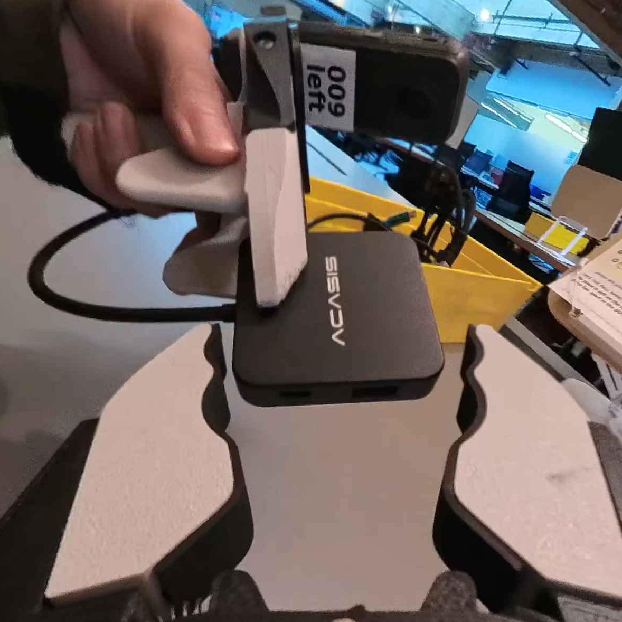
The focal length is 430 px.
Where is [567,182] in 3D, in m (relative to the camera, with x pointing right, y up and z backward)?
(1.194, 0.573, -1.948)

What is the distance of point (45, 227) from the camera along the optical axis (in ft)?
1.303

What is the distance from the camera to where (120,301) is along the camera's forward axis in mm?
342

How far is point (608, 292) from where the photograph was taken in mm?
453

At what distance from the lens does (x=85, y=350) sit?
28.2cm

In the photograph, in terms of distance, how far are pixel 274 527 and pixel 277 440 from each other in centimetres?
6.4

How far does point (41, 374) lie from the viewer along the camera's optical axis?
0.253 meters

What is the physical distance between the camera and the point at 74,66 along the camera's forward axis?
198 millimetres

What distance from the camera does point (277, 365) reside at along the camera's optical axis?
11.7 cm

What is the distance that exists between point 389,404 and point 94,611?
0.320m

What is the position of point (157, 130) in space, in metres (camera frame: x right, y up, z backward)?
(-0.062, 0.072, -0.189)

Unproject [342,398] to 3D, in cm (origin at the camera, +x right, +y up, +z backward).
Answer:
(0.9, -2.6, -11.9)

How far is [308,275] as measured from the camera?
13.8cm

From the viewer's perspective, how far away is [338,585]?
0.200 m

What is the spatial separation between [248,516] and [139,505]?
1.8cm

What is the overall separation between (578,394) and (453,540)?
1.883ft
